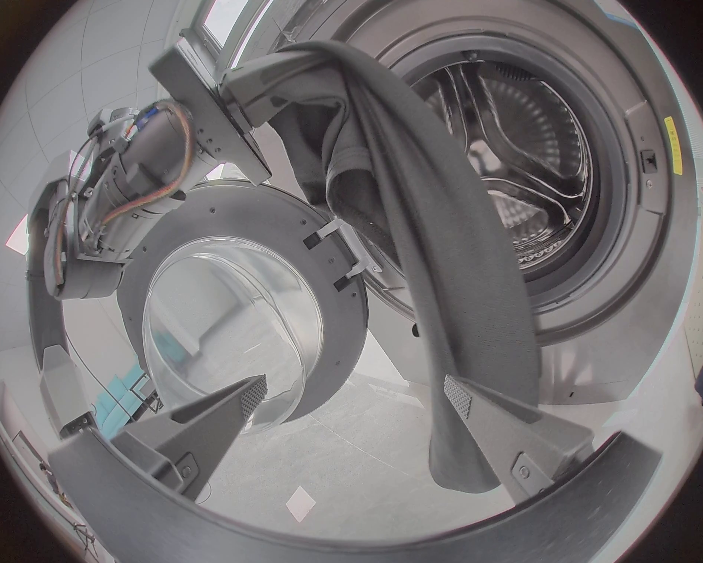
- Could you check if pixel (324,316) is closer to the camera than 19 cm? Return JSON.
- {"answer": false}
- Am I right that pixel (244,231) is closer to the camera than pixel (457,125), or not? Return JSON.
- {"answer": true}
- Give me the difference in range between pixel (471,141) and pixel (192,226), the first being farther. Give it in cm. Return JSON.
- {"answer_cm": 9.3}
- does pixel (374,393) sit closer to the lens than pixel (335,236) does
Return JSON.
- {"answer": false}
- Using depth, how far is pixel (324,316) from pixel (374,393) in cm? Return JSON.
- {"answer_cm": 42.5}
